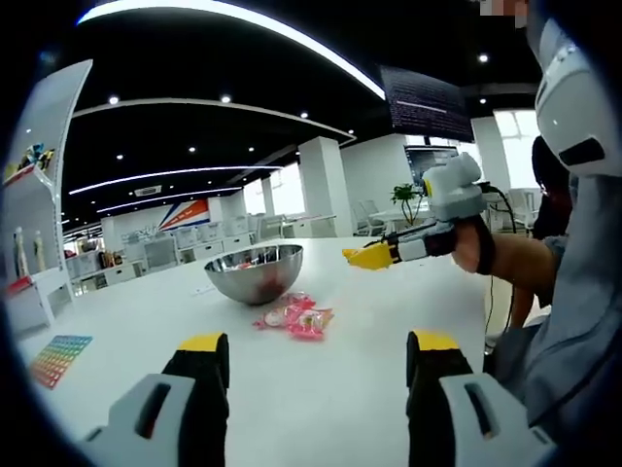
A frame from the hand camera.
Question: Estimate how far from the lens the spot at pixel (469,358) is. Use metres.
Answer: 0.136 m

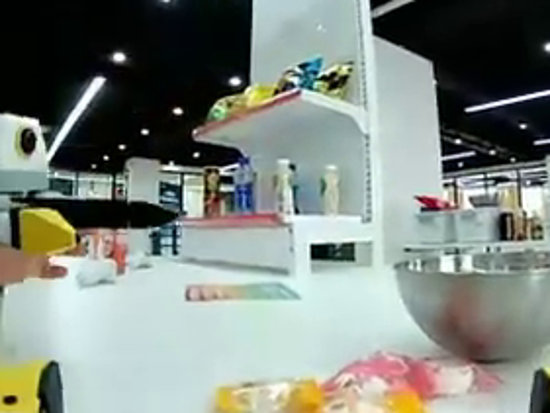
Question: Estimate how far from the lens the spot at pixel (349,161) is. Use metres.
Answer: 1.387 m

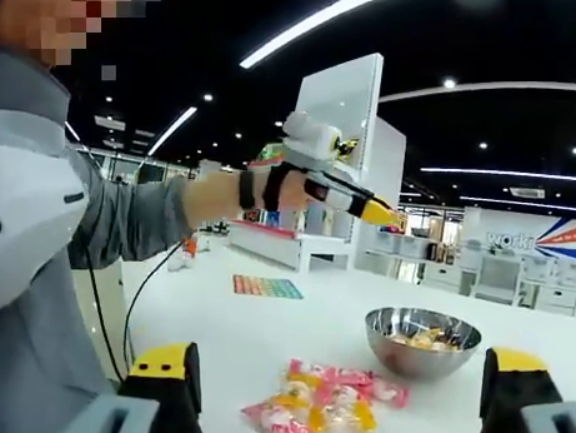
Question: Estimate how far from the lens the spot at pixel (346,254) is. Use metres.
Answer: 1.354 m

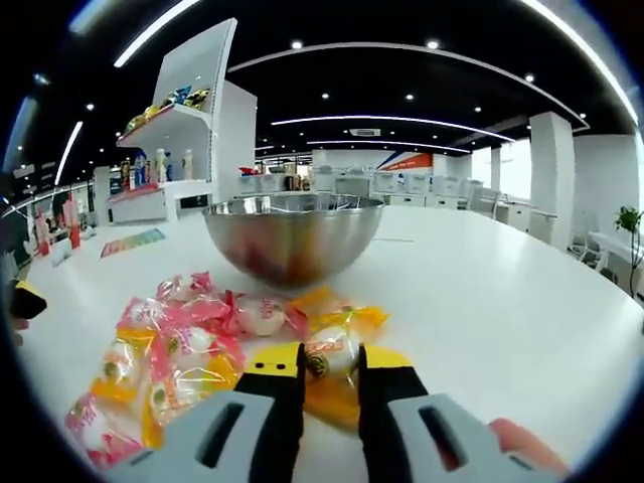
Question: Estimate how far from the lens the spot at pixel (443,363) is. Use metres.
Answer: 0.112 m

